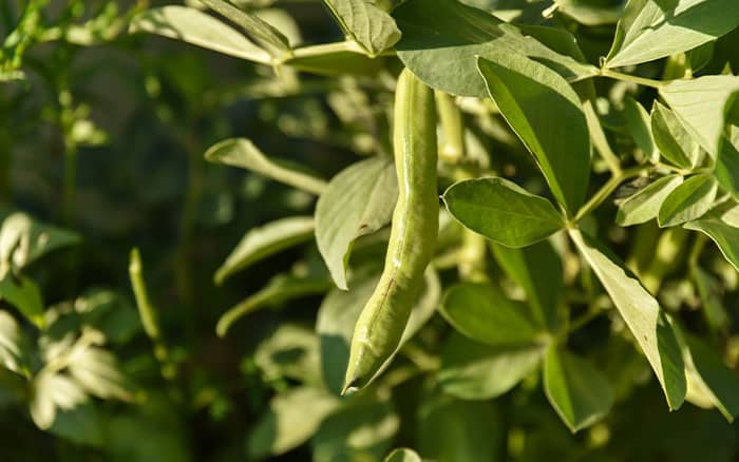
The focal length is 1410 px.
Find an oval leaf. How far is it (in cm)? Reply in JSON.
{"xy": [544, 120], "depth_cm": 59.2}
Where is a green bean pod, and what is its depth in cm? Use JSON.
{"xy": [404, 234], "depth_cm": 58.1}
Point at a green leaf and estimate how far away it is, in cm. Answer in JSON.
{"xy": [640, 318], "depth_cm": 57.8}
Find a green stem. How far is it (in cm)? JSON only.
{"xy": [608, 190], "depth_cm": 62.5}
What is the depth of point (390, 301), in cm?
57.0
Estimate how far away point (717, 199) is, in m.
0.60
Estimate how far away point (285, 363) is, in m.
0.82
